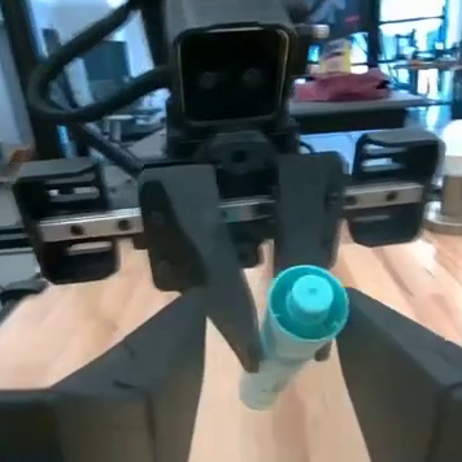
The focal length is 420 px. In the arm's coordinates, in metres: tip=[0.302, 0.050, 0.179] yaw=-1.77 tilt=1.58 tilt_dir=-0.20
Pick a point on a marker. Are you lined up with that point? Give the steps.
Marker: at (308, 313)
Where the gripper would land, going straight down: (278, 348)
Offset right in the picture: about 0.006 m
Offset up in the picture: about -0.019 m (measured in the arm's xy plane; from this camera angle, the point appears above the landing spot)
Picture right, in the arm's axes = (cos(yaw), sin(yaw)) = (cos(-1.77), sin(-1.77)) = (-0.198, -0.980)
Picture up, in the arm's axes = (-sin(yaw), cos(yaw)) = (0.980, -0.198)
Move = offset right * picture right + offset up * picture up = 0.006 * (-0.198, -0.980) + (-0.019) * (0.980, -0.198) = (-0.020, -0.002) m
New position = tip + move = (0.302, 0.050) + (-0.020, -0.002) = (0.282, 0.048) m
Distance to move = sqrt((-0.020)^2 + (-0.002)^2) = 0.02010 m
Lined up (within 0.02 m)? 0.02010 >= 0.02, so no
